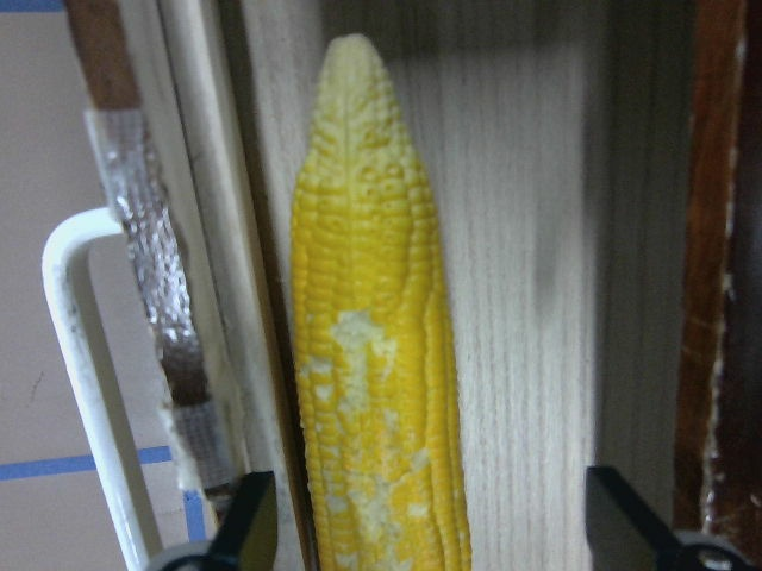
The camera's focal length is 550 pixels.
Operator: I need to point straight at the corn at <376, 386>. How much left/right, how much up/down?
Robot: 1.4 cm left and 3.3 cm up
